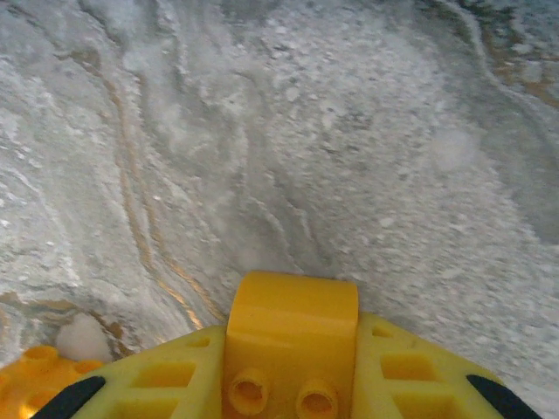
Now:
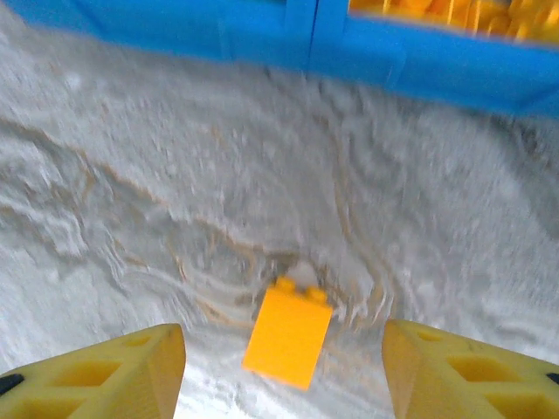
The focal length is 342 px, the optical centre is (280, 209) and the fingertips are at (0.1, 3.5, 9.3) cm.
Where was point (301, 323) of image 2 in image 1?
out of view
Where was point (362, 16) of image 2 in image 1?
out of view
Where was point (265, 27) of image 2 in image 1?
out of view
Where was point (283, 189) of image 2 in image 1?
[38, 192]
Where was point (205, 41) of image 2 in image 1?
out of view
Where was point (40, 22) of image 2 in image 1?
out of view
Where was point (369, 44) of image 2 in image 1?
out of view
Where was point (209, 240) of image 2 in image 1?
out of view
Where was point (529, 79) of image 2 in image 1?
out of view
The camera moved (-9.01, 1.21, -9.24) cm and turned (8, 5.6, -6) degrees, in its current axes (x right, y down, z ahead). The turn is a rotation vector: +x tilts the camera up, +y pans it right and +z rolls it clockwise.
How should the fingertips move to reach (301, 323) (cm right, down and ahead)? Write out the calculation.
Match in image 1: out of view, so can't triangulate
Depth by eye ≈ 15.4 cm
Right of the camera = (x - centre x) * depth / focal length = (301 - 280) * 15.4 / 342 = 0.9 cm
Down from the camera = (y - centre y) * depth / focal length = (323 - 209) * 15.4 / 342 = 5.1 cm
Offset = (right, down, depth) - fingertips = (0.9, 5.1, 15.4) - (0.1, 3.5, 9.3) = (0.8, 1.6, 6.1) cm
Between the fingers? no
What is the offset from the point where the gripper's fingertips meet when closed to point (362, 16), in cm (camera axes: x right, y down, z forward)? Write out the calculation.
Match in image 1: out of view, so can't triangulate
Depth by eye ≈ 14.5 cm
Right of the camera = (x - centre x) * depth / focal length = (362 - 280) * 14.5 / 342 = 3.5 cm
Down from the camera = (y - centre y) * depth / focal length = (16 - 209) * 14.5 / 342 = -8.2 cm
Offset = (right, down, depth) - fingertips = (3.5, -8.2, 14.5) - (0.1, 3.5, 9.3) = (3.4, -11.7, 5.2) cm
Between the fingers? no
